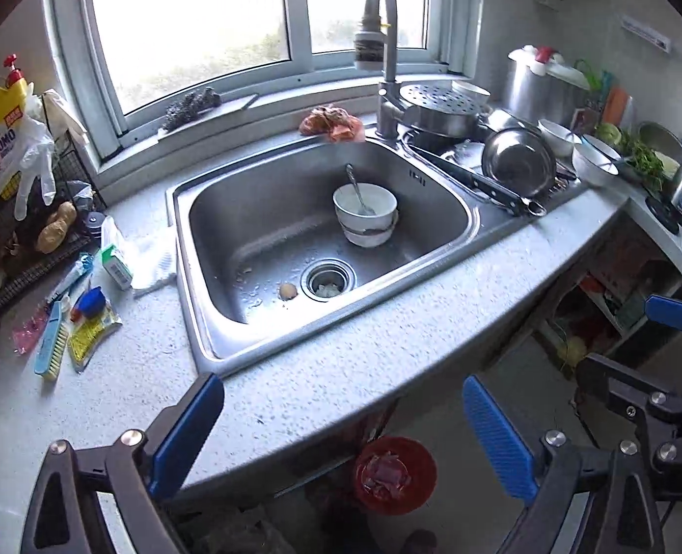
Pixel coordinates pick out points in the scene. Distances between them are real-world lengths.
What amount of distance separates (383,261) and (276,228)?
242 millimetres

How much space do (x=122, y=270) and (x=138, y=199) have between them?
0.24 meters

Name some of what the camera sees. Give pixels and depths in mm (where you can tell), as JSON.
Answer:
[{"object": "tap", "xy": [385, 56]}, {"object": "drying rack", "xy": [23, 278]}, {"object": "red bin", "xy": [395, 475], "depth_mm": 771}, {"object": "wire rack", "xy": [32, 232]}, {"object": "steel sink", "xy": [439, 257], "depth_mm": 343}, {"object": "orange-brown rag", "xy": [334, 124], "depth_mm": 556}]

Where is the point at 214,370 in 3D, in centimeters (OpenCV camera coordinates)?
(-12.0, 8.9, 25.8)

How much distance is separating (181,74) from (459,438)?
4.332 ft

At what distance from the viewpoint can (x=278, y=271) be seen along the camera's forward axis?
0.60 metres

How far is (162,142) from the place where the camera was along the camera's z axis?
48.1 centimetres

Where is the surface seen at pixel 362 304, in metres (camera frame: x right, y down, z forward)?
(0.022, 0.028, 0.305)

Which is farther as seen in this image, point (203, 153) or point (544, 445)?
point (203, 153)

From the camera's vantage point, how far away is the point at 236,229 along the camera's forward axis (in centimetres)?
58.7

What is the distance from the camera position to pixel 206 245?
50.2 centimetres

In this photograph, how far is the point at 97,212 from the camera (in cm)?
41.7

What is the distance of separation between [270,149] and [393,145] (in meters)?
0.24

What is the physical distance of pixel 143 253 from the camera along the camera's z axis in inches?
14.44

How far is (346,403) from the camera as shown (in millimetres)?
245

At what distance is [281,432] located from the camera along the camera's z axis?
22.9cm

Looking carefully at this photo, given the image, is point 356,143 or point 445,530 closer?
point 356,143

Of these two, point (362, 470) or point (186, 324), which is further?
point (362, 470)
